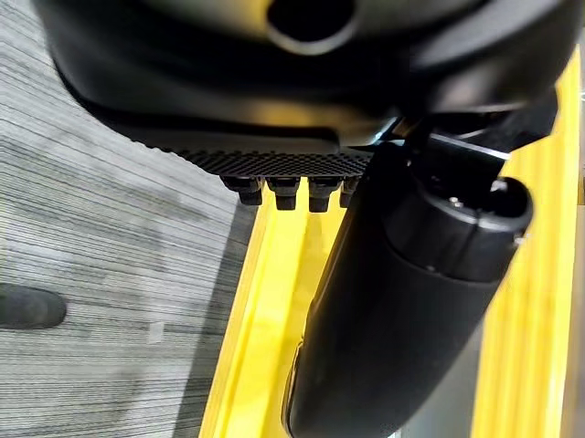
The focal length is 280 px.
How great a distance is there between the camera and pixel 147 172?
56.1 centimetres

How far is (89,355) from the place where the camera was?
19.41 inches

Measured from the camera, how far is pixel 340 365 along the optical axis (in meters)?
0.09

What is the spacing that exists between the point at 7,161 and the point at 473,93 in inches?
25.06

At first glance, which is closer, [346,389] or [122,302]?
[346,389]

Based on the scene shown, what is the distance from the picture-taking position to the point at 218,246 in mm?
660

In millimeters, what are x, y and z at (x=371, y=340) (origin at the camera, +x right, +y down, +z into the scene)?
(19, 33, 81)

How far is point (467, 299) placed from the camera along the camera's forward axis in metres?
0.07

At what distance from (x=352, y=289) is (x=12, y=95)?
0.65 metres

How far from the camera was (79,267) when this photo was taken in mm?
488

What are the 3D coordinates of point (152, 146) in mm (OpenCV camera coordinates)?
(-37, -19, 66)

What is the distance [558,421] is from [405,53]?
0.30 meters

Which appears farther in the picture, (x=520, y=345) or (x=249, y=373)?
(x=249, y=373)

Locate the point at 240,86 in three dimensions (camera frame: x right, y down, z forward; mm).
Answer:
(-11, -24, 47)

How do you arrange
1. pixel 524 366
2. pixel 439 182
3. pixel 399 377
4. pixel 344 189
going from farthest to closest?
pixel 524 366
pixel 344 189
pixel 399 377
pixel 439 182

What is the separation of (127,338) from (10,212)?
28.7 centimetres

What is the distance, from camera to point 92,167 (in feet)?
1.65

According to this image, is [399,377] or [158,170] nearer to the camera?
[399,377]

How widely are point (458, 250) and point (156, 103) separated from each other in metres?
0.07

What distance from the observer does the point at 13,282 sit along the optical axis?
43.1 cm

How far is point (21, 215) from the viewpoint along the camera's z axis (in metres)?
0.44

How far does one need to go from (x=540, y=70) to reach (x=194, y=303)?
2.205ft

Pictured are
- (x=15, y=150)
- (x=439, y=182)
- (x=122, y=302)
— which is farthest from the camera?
(x=122, y=302)
